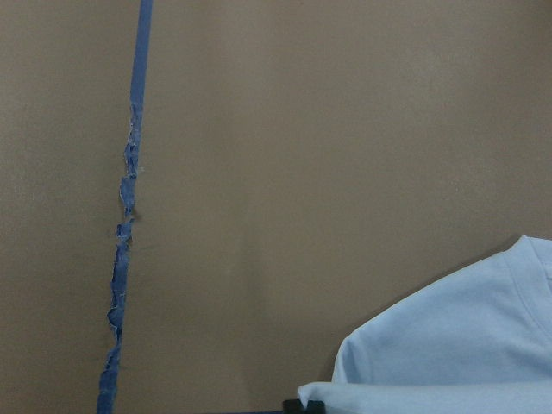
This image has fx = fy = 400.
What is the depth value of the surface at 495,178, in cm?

The camera is 25.7 centimeters from the surface at 495,178.

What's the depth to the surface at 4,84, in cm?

It's 29.4 centimeters away.

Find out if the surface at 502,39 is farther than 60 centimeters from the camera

No.

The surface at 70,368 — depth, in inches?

Roughly 8.9 inches.

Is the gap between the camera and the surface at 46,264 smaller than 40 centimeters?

Yes.

